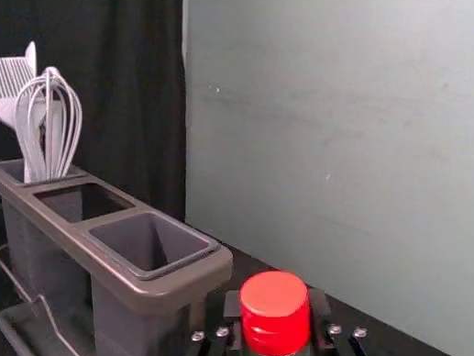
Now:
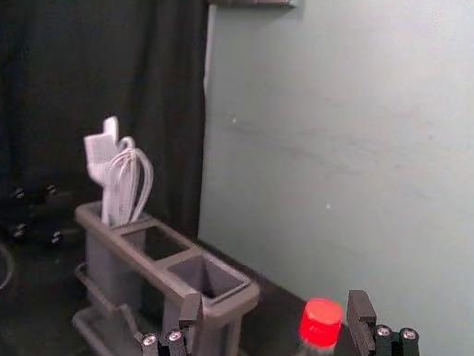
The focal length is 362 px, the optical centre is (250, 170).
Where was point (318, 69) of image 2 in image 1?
[309, 18]
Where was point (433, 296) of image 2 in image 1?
[455, 273]
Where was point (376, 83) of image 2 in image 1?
[378, 28]
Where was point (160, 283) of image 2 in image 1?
[76, 254]
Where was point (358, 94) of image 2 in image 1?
[356, 43]
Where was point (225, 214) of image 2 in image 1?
[213, 196]
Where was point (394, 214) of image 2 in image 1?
[405, 180]
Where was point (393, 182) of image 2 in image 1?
[403, 142]
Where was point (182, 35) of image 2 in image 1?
out of view
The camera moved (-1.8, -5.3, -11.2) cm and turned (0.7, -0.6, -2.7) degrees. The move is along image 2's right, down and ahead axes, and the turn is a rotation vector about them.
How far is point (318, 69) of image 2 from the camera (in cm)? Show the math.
In image 1: (309, 18)
Lens distortion: small
With the camera's turn undone = (309, 18) rotated by (-0.7, 0.6, 2.7) degrees = (320, 26)
Disparity in y = 26 - 69 = -43 px
Pixels from centre = 26 - 170 = -144 px
Depth = (focal length * move down - pixels from centre * move ahead) / disparity = (362 * (-5.3) - (-144) * (-11.2)) / (-43) = (-1918.6 - 1612.8) / (-43) = -3531.4 / (-43) = 82.1 cm
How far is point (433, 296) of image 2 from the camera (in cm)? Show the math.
In image 1: (455, 273)
Lens distortion: small
With the camera's turn undone = (455, 273) rotated by (-0.7, 0.6, 2.7) degrees = (456, 288)
Disparity in x = 456 - 433 = 23 px
Pixels from centre = 456 - 250 = 206 px
Depth = (focal length * move right - pixels from centre * move ahead) / disparity = (362 * (-1.8) - 206 * (-11.2)) / 23 = (-651.6 - (-2307.2)) / 23 = 1655.6 / 23 = 72.0 cm
